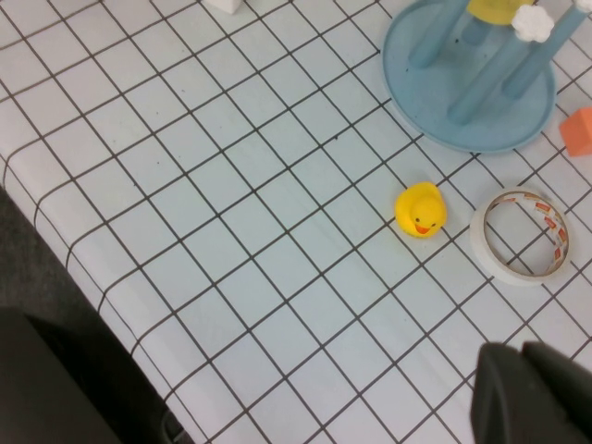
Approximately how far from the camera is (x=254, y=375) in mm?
444

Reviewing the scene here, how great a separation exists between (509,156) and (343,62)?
186 mm

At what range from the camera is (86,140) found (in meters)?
0.483

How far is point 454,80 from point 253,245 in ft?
0.875

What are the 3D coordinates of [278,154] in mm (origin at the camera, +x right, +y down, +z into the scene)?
(-9, -68, 508)

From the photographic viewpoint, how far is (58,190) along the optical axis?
46.6 cm

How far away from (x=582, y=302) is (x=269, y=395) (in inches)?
11.68

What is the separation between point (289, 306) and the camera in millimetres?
465

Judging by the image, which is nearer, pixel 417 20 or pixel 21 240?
pixel 417 20

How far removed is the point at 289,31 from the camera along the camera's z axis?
55.1cm

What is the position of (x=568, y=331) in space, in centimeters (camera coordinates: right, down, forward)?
(24.8, 9.2, 50.0)

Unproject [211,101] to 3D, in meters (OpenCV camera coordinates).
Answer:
(-0.071, -0.117, 0.514)

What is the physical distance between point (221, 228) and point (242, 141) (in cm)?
8.6

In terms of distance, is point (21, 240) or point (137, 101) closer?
point (137, 101)

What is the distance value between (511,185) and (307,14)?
261 millimetres

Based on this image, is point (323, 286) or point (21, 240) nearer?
point (323, 286)

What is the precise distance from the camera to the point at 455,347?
1.569ft

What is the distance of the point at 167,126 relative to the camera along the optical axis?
0.499 metres

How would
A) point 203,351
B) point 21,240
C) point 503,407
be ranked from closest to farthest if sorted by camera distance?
point 503,407, point 203,351, point 21,240

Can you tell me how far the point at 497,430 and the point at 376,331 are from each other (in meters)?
0.380

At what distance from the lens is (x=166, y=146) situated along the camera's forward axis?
0.493 meters

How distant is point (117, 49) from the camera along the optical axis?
1.691ft

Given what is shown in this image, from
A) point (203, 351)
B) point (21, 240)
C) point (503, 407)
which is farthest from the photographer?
point (21, 240)
